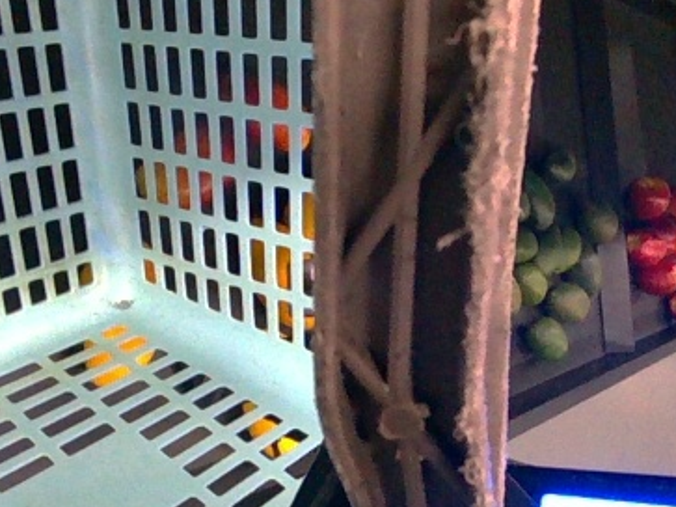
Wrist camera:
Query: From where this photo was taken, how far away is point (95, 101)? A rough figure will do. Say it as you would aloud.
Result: Thirty-five centimetres
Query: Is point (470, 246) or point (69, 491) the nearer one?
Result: Point (470, 246)
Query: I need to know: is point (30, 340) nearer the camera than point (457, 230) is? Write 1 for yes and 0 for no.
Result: 0
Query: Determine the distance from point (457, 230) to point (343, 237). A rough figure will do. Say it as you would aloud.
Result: One centimetre
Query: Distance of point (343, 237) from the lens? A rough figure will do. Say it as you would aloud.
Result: Seven centimetres
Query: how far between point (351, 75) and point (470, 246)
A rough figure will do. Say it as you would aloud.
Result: Two centimetres
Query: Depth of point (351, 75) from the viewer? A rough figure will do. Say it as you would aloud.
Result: Seven centimetres
